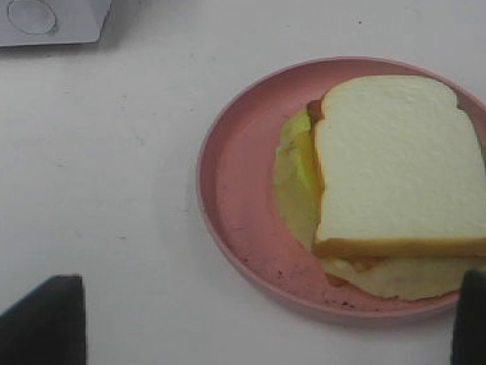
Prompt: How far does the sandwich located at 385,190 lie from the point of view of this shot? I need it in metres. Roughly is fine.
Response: 0.37 metres

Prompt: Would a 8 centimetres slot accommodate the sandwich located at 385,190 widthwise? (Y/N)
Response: N

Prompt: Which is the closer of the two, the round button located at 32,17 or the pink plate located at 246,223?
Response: the pink plate

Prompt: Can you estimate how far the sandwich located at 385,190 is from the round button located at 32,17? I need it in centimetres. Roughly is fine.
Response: 31 centimetres

